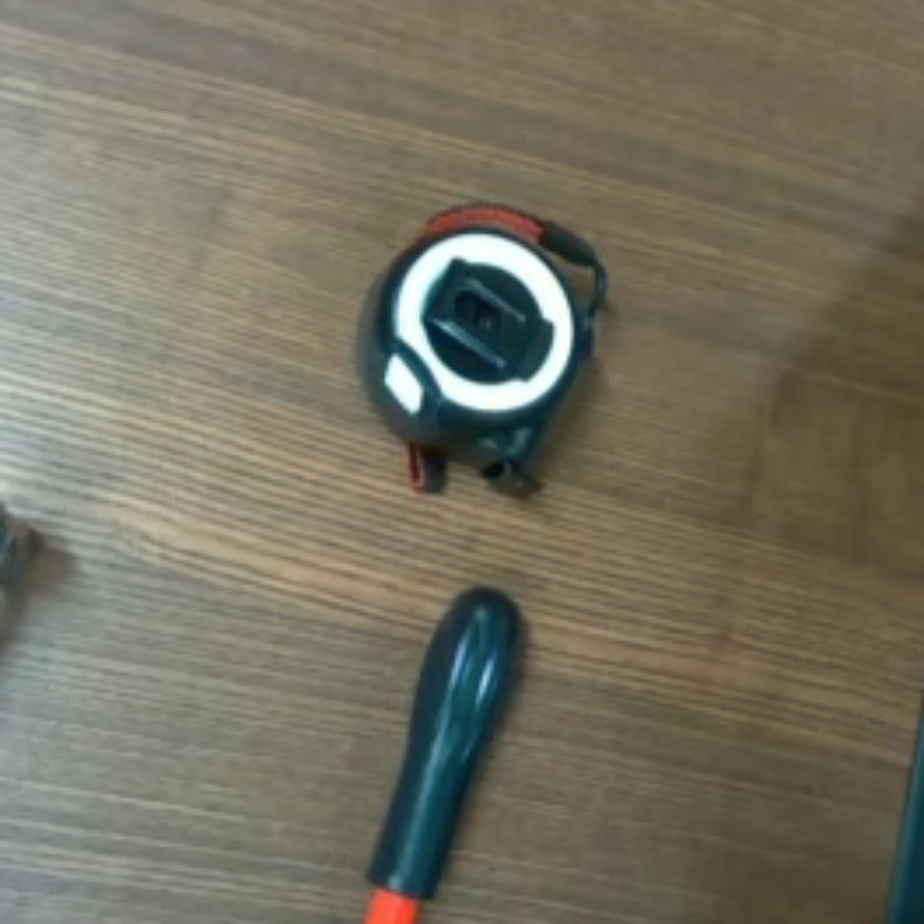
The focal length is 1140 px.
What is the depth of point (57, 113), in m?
0.298
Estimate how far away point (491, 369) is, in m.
0.275
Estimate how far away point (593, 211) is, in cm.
32.9
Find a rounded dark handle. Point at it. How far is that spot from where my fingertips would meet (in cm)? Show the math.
Where the fingertips would meet: pixel (486, 878), depth ≈ 9.5 cm
Rounded dark handle: pixel (470, 666), depth ≈ 27.8 cm
Forward = object depth - fingertip depth = 27.8 - 9.5 = 18.3 cm
Right of the fingertips ≈ -0.6 cm
Down from the fingertips ≈ 1.3 cm
Straight-line distance = √(forward² + right² + down²) = √(18.3² + (-0.6)² + 1.3²) = 18.4 cm
